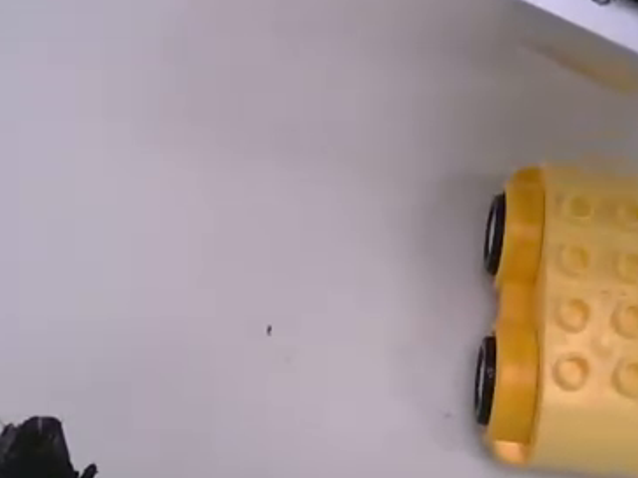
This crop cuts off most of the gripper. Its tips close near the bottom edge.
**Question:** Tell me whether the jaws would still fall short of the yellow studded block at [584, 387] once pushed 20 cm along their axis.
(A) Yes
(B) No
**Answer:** B

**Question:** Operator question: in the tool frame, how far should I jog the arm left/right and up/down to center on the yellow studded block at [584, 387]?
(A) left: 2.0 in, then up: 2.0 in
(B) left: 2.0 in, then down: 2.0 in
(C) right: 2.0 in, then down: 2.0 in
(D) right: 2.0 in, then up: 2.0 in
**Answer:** C

